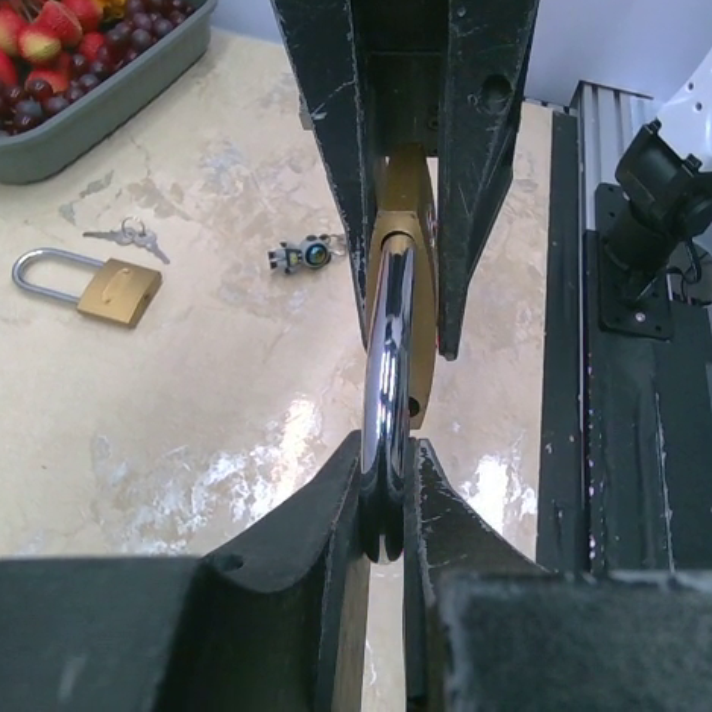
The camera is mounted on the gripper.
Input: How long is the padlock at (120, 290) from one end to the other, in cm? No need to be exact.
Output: 12
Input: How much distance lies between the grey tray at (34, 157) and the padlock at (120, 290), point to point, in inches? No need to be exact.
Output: 6
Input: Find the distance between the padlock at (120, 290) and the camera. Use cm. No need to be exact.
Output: 48
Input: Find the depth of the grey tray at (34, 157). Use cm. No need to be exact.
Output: 52
